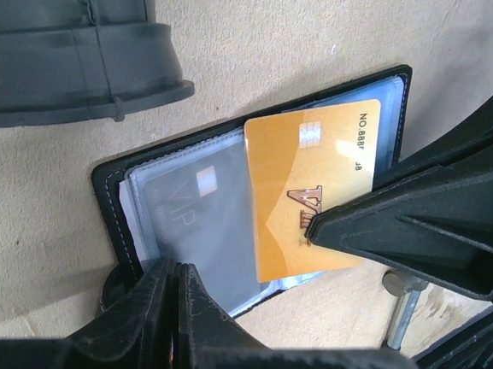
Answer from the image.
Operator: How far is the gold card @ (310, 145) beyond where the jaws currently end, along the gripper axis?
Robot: 0.038 meters.
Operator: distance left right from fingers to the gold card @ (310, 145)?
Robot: Maybe 0.056 meters right.
